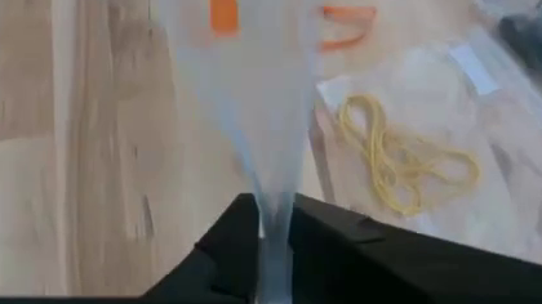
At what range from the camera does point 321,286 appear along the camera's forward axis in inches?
2.81

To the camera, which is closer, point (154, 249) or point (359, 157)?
point (154, 249)

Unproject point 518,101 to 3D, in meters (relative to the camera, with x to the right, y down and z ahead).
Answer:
(0.186, -0.039, 0.338)

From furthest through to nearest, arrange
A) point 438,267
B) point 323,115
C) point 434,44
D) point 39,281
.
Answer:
point 434,44
point 323,115
point 39,281
point 438,267

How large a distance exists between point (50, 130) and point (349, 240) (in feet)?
0.87

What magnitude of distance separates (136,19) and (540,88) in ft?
1.04

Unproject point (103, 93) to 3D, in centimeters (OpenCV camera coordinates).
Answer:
(-12.2, -4.3, 29.3)

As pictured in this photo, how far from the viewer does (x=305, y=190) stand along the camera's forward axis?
29.2 cm

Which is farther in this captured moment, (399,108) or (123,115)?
(399,108)

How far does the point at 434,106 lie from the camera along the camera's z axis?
32.8 cm

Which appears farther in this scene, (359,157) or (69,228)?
(359,157)

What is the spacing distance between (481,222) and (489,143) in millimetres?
60

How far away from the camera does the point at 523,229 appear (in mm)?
305

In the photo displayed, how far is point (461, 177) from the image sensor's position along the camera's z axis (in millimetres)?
311

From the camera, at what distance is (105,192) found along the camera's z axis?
0.888ft

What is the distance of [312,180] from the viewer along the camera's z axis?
0.968 ft

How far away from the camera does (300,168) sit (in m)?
0.30

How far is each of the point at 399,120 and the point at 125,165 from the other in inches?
7.88

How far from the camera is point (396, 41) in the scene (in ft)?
1.12

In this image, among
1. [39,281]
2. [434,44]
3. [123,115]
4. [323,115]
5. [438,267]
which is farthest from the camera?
[434,44]

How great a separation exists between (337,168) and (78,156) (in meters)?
0.18

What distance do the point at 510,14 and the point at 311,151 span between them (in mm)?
215

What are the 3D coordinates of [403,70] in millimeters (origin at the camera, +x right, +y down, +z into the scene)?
(101, -64, 335)
